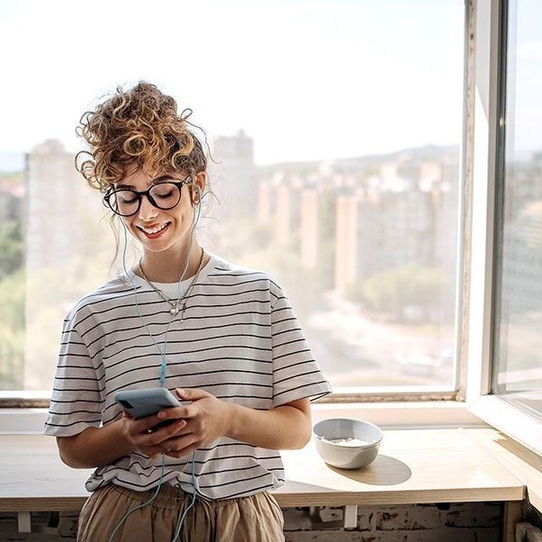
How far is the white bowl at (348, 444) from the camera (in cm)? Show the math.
Opposite edges: (312, 438), (383, 438)
Actual size ≈ 17.9 cm
Apparent size = 383 - 312 = 71 px
Focal length ≈ 670 px
Depth = focal length * actual size / apparent size = 670 * 17.9 / 71 = 168.9 cm
